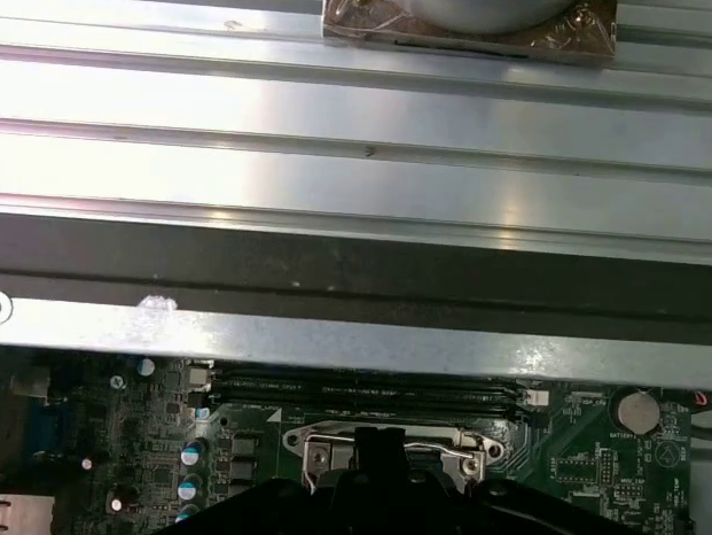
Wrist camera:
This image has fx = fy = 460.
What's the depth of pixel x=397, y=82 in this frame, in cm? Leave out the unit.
25.0
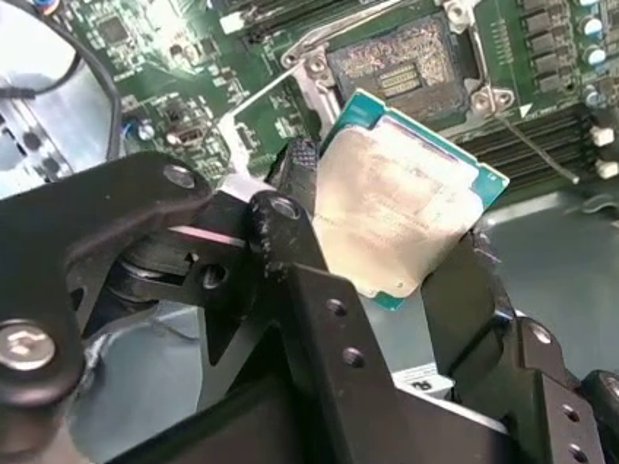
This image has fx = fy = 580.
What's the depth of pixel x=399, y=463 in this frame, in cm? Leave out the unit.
6.5
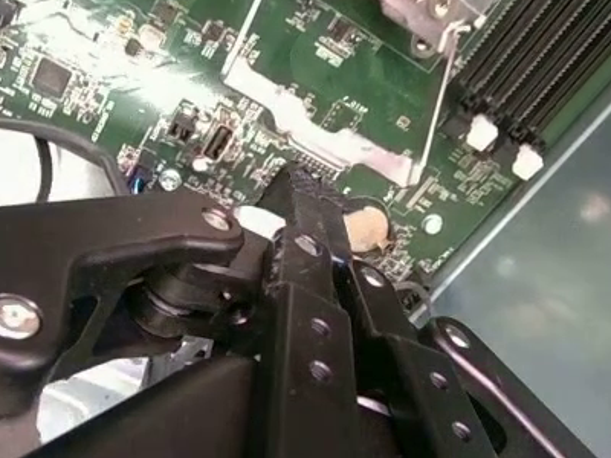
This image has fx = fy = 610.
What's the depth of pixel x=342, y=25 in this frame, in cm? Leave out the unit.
19.6
